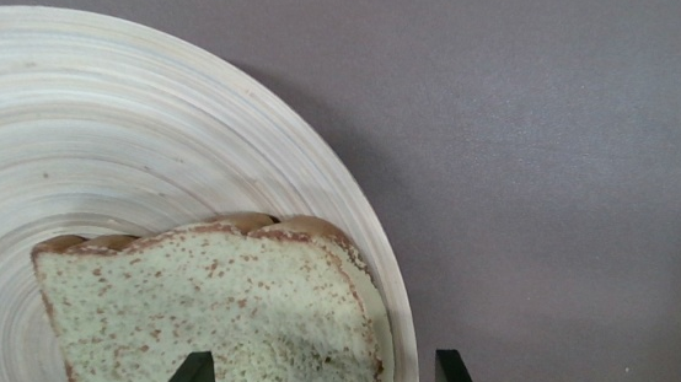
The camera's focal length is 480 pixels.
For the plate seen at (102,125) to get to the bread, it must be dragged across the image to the right.
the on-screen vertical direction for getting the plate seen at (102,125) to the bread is down
